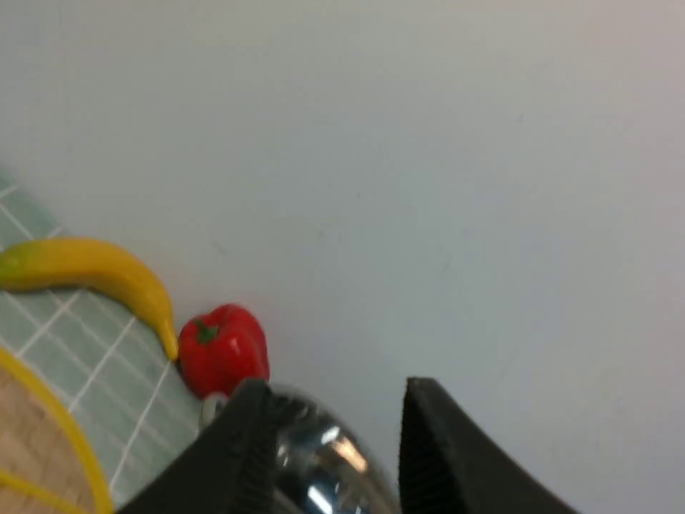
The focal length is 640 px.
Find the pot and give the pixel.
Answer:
(327, 464)

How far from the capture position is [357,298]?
590 mm

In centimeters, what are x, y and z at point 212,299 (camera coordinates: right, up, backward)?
(-11.9, -3.9, -58.8)

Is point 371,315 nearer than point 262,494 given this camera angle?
No

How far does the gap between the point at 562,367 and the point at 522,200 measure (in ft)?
0.565

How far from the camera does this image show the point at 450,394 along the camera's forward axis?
62.6 centimetres

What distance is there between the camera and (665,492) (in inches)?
26.30

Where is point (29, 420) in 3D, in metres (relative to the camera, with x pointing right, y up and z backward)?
(-0.169, -0.088, -0.344)

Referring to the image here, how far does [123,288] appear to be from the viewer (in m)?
0.537

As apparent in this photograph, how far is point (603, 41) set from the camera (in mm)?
520

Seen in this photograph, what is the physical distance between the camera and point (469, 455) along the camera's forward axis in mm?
87

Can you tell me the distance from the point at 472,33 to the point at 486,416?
0.357 meters

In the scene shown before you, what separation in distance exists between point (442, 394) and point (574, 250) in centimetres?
51.3

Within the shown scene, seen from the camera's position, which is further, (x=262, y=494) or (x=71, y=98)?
(x=71, y=98)

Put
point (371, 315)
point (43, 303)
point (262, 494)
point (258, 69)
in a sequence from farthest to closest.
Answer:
point (371, 315), point (258, 69), point (43, 303), point (262, 494)

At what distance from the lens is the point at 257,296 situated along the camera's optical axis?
1.927 feet

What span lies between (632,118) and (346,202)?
246mm

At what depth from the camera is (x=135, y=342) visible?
20.75 inches
